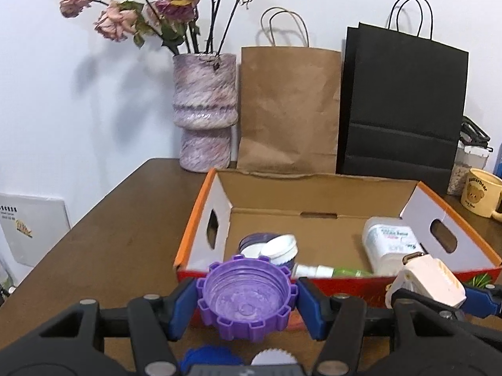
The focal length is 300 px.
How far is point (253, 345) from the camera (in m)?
0.245
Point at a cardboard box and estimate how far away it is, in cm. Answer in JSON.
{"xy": [326, 210], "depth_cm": 45.9}
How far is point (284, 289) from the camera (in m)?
0.146
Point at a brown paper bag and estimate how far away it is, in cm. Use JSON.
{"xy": [290, 86], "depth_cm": 56.1}
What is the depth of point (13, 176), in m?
0.811
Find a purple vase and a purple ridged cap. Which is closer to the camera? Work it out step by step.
Purple vase: at (205, 95), depth ≈ 52.3 cm
Purple ridged cap: at (247, 296), depth ≈ 15.0 cm
Comparison: 15.0 < 52.3
Closer to the camera: purple ridged cap
